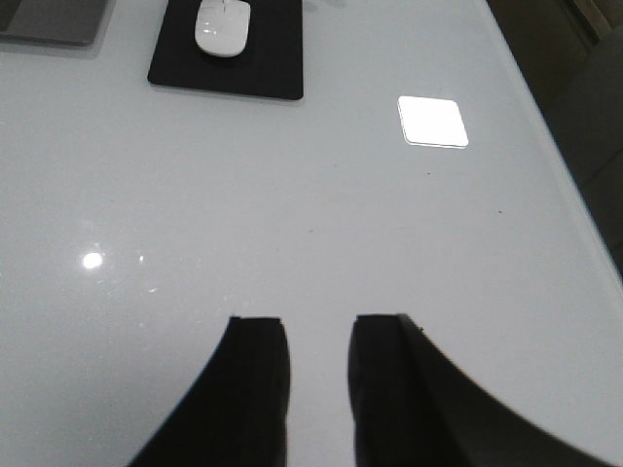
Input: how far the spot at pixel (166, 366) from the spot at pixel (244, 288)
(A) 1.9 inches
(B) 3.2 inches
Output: (B) 3.2 inches
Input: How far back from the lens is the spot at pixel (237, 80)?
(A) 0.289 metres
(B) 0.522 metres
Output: (B) 0.522 metres
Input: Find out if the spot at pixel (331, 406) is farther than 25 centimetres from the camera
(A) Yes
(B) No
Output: (A) Yes
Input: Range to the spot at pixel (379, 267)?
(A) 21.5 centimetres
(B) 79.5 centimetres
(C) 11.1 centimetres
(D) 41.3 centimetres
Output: (D) 41.3 centimetres
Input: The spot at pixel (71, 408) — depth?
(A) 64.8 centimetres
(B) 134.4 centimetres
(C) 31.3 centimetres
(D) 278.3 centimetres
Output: (C) 31.3 centimetres
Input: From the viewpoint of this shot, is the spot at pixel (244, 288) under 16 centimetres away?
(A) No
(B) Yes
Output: (A) No
